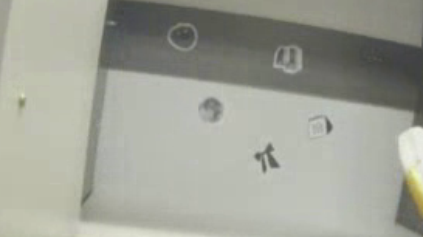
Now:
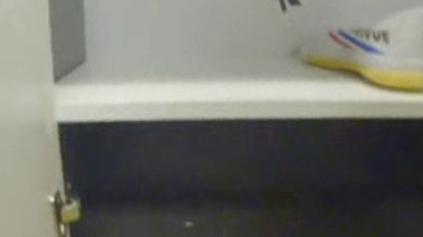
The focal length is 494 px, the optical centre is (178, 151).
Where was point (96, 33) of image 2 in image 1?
[105, 175]
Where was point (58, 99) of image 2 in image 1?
[79, 235]
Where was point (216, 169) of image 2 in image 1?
out of view
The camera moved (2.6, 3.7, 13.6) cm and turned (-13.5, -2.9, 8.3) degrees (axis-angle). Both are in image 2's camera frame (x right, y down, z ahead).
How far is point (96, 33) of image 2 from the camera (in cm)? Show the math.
In image 1: (105, 175)
Lens distortion: too large to triangulate
Depth by eye ~ 63.4 cm
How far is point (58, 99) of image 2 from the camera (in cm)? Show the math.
In image 1: (79, 235)
Lens distortion: too large to triangulate
Depth by eye ~ 40.1 cm
